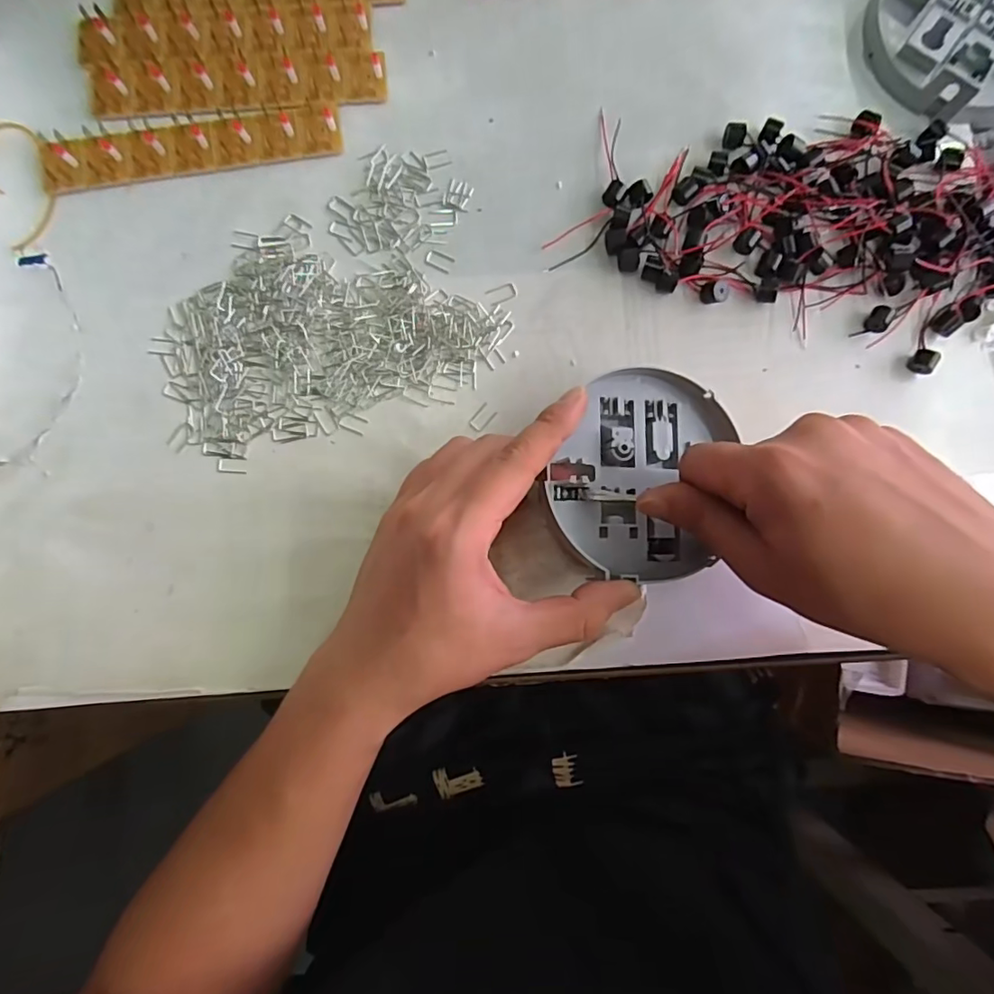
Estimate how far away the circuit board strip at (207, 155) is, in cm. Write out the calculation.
Edges: (41, 167), (342, 131)
Physical size ≈ 16.9 cm
Size in the image = sqrt((342 - 41)^2 + (167 - 131)^2) = 303 px
Focal length ≈ 550 px
Distance from the camera = focal length * physical size / size in the image = 550 * 16.9 / 303 = 30.7 cm
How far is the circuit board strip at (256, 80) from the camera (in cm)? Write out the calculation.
Edges: (90, 92), (386, 76)
Physical size ≈ 16.7 cm
Size in the image = sqrt((386 - 90)^2 + (92 - 76)^2) = 296 px
Distance from the camera = focal length * physical size / size in the image = 550 * 16.7 / 296 = 31.0 cm
